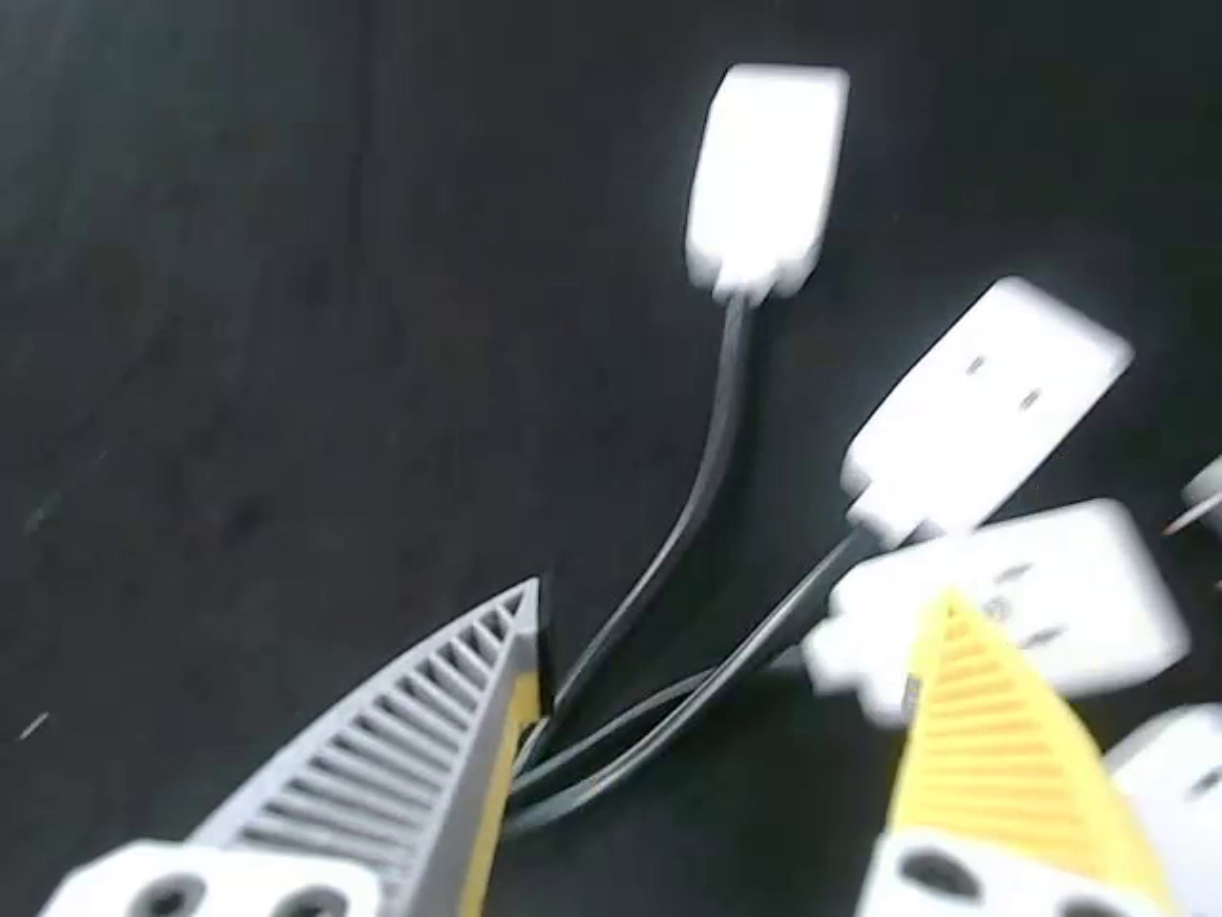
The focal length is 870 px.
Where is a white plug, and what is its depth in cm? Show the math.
Pixel: (974, 419)
Endpoints: (917, 365), (1032, 471)
Size in pixels = √((1032 − 917)² + (471 − 365)²) = 156 px
Actual size ≈ 3.0 cm
Distance = focal length × actual size ÷ size in pixels = 870 × 3.0 ÷ 156 = 16.7 cm
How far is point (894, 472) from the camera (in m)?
0.172
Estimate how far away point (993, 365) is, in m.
0.176
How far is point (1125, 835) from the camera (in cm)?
7.9
